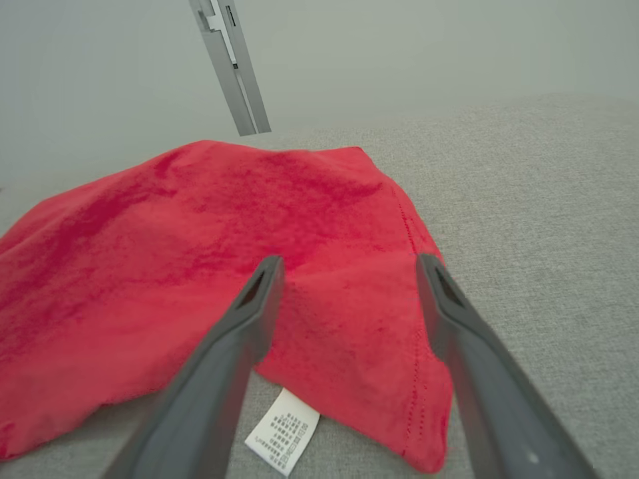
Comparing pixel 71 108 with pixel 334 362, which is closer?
pixel 334 362

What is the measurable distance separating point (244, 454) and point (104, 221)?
184 mm

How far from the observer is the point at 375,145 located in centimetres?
34.2

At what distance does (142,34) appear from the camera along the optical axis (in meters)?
0.648

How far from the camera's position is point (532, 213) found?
0.222 metres

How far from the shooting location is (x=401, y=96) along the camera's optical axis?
0.703 metres

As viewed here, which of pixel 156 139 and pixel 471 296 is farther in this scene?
pixel 156 139

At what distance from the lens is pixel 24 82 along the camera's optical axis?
0.711m

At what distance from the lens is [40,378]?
0.616 feet

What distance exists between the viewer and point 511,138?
1.002ft

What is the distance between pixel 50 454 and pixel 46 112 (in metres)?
0.857

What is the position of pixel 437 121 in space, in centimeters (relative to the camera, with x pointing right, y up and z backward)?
(13.5, 13.5, -36.8)

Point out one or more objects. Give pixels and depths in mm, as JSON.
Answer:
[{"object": "fabric", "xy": [212, 233], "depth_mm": 230}]

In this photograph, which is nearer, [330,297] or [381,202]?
[330,297]

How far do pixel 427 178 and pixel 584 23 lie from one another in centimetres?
65.0

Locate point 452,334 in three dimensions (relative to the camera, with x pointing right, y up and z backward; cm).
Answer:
(3.2, -2.3, -7.7)

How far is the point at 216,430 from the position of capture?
6.1 cm

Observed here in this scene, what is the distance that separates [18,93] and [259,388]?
3.064 ft
